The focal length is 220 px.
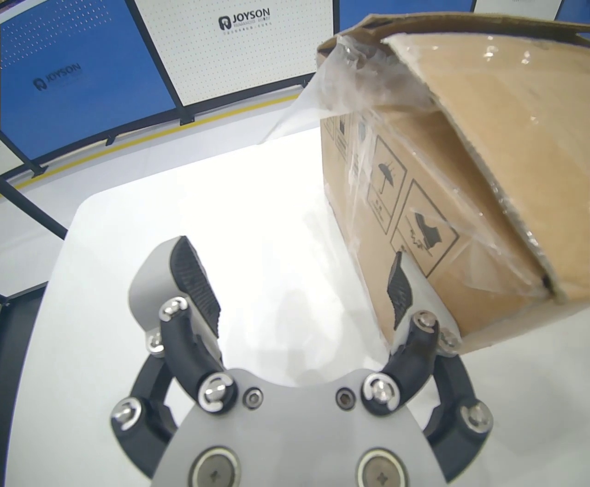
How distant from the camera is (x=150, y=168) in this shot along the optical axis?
5.150 ft

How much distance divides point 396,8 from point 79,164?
3003 millimetres

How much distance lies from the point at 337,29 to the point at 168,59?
1.39m

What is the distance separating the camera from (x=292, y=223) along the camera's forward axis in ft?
0.93

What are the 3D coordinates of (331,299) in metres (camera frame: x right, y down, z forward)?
(0.031, 0.056, 0.219)

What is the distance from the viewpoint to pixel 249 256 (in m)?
0.26

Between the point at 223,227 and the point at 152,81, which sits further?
the point at 152,81

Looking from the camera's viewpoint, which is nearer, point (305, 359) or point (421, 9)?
point (305, 359)

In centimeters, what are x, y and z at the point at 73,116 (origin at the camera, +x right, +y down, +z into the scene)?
(-181.9, -100.5, 160.4)

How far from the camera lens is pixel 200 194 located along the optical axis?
341 millimetres

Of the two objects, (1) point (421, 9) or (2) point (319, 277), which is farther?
(1) point (421, 9)

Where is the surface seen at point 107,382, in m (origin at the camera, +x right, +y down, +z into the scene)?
(-0.188, 0.135, 0.199)

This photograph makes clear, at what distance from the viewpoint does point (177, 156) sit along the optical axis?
1.62m

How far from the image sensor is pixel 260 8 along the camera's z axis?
4.976 feet

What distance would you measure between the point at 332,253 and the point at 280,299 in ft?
0.25

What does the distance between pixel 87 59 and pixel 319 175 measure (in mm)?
2237

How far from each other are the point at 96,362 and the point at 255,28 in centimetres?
225.9

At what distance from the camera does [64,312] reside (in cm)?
24.9

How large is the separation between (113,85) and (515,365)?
8.218ft

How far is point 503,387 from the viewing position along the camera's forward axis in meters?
0.16

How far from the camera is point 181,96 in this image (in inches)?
70.17

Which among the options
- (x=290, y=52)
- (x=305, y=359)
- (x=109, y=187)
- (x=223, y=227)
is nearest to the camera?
(x=305, y=359)

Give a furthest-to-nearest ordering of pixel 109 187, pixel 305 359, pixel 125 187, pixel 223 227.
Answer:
pixel 109 187 > pixel 125 187 > pixel 223 227 > pixel 305 359
